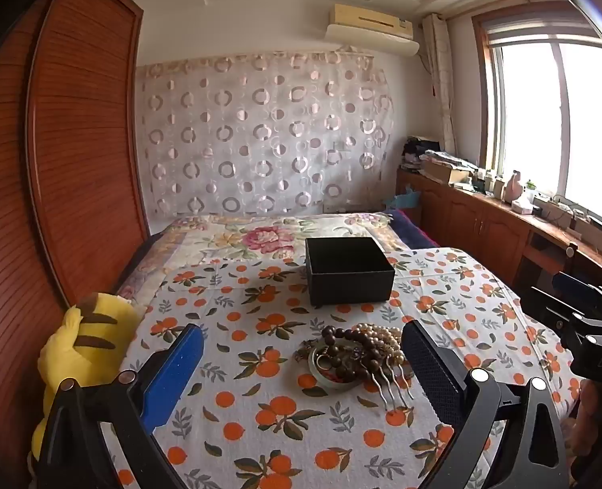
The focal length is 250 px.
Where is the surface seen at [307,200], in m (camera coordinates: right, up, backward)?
(0.061, 0.405, -2.252)

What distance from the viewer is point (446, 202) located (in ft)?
5.26

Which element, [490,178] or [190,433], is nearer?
[190,433]

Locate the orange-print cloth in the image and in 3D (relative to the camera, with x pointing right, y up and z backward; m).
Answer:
[263,423], at (-0.037, -0.175, -0.193)

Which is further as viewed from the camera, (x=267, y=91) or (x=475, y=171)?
(x=267, y=91)

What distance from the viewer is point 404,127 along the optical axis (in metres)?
2.06

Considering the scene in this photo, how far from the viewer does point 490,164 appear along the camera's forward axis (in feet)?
5.04

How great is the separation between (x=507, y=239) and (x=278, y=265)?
138.0cm

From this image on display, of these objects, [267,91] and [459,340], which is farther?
[267,91]

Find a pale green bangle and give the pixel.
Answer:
(322,379)

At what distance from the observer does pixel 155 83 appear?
5.077 feet

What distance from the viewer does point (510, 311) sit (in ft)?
1.02

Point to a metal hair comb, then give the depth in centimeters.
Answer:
(392,387), 22.7 centimeters

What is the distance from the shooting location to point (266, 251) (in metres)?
1.13

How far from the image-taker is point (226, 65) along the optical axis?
162.5 centimetres

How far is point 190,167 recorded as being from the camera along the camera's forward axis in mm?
1942

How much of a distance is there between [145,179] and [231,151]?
2.832 feet

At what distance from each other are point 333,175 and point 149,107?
5.975 ft

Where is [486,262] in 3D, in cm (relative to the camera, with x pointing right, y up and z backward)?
(118.4, -10.0, -124.4)

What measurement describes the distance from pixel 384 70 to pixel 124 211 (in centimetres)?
236.5
